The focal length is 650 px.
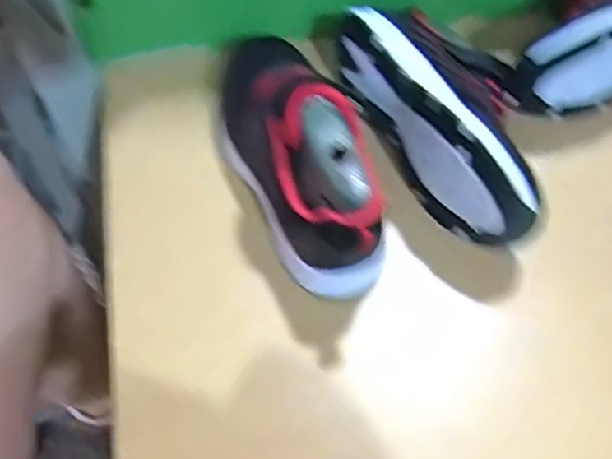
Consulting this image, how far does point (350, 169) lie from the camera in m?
0.37

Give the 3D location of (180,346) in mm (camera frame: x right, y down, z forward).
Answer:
(-79, 74, 410)

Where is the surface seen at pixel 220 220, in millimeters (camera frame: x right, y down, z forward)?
(-61, -6, 459)

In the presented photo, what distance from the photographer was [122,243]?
0.45 meters

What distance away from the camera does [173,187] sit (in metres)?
0.47

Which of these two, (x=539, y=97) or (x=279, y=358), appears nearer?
(x=279, y=358)

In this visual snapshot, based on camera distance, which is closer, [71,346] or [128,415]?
[128,415]

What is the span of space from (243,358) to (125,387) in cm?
7.4

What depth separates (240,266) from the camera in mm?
440

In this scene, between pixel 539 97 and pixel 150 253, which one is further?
pixel 539 97

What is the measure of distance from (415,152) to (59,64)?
29.2 cm

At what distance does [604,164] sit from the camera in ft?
1.58

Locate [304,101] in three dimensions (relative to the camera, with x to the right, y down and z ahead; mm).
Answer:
(-1, -76, 387)

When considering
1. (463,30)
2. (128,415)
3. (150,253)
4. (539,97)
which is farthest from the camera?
(463,30)

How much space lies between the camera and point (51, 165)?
1.884 feet

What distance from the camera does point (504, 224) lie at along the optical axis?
16.22 inches

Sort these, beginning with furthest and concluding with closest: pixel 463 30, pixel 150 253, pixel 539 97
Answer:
1. pixel 463 30
2. pixel 539 97
3. pixel 150 253

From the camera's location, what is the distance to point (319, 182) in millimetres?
379

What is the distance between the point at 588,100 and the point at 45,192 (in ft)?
1.53

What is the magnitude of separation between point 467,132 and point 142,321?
23.5cm

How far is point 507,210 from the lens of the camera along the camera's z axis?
1.329ft

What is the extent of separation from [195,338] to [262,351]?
4.4 cm

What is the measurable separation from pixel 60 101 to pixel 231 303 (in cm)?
24.6
